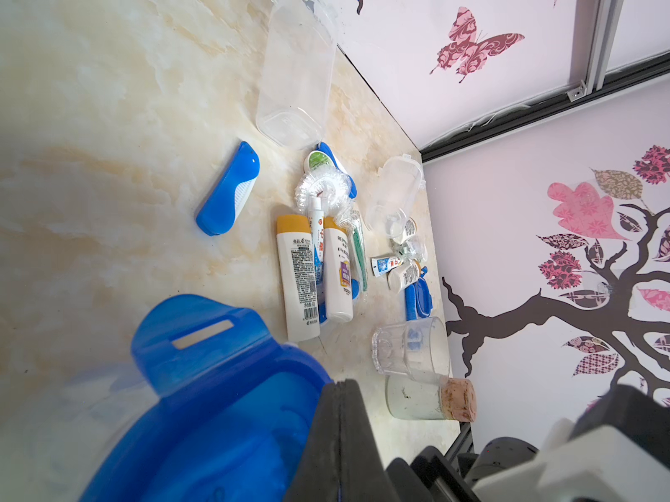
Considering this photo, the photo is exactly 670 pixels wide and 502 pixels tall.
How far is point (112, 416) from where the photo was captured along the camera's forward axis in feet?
0.544

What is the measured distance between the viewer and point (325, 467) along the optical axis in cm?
6.3

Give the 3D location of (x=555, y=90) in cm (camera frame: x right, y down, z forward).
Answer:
(57.6, -39.4, 71.7)

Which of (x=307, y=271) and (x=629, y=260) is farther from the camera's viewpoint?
(x=629, y=260)

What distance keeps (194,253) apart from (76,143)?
0.094 m

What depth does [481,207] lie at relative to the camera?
809 mm

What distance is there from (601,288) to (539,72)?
0.499 metres

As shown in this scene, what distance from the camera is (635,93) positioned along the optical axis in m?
0.642

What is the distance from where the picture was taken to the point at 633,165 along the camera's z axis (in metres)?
0.631

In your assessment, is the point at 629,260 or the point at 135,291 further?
the point at 629,260

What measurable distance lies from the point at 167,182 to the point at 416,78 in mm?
643

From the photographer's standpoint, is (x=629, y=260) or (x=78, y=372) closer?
(x=78, y=372)

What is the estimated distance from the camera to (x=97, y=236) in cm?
17.1

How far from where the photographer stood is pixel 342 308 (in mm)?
305

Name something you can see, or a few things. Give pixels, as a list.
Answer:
- blue clip lid (208, 391)

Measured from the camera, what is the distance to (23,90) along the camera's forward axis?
153mm

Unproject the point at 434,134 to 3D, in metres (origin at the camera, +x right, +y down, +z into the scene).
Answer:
(0.311, -0.340, 0.861)

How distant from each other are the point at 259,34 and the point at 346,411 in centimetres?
38.3
